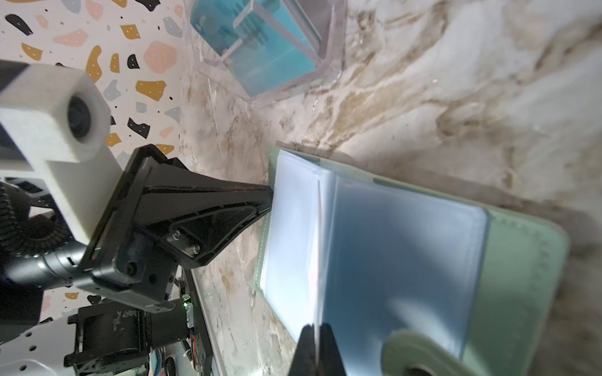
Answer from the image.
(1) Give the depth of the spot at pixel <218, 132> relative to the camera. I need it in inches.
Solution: It's 12.1 in away.
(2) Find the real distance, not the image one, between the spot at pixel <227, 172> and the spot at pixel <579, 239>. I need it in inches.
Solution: 10.6 in
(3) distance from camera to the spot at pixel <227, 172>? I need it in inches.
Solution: Close to 11.0 in.
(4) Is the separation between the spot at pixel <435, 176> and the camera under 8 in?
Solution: Yes
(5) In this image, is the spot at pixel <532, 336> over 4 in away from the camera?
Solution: No
